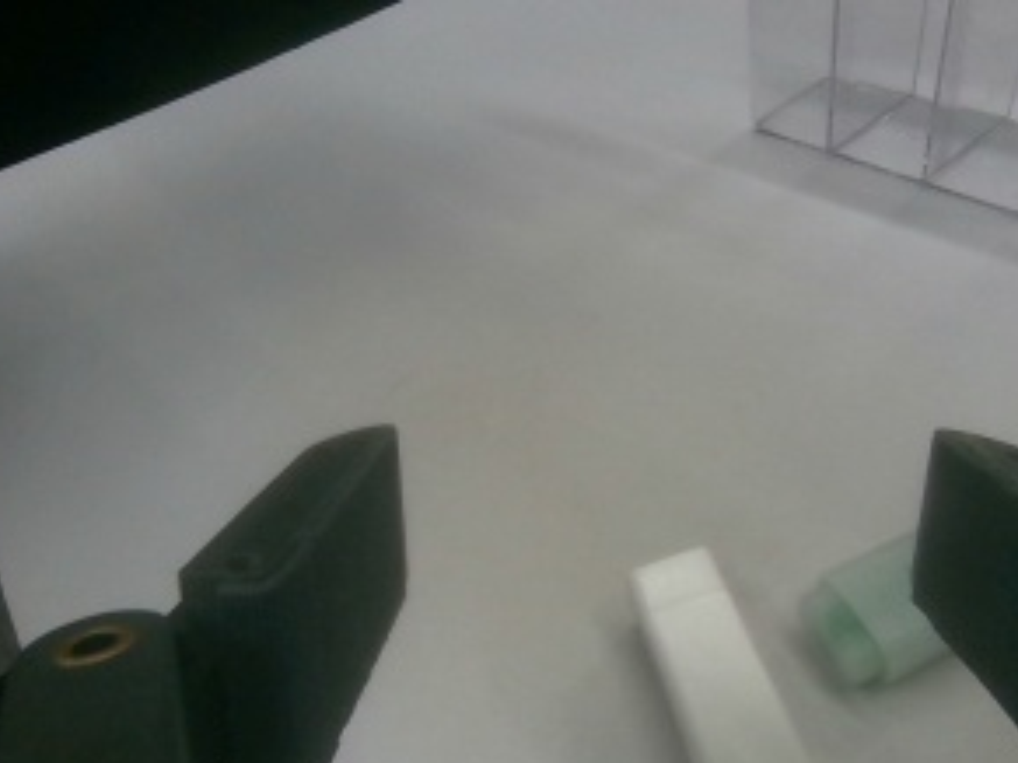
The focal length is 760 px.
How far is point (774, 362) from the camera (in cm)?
22.9
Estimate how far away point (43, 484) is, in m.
0.244
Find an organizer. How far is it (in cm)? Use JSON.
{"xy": [953, 89], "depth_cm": 24.7}
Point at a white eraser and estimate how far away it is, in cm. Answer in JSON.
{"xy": [715, 684], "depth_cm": 14.4}
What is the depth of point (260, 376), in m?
0.264
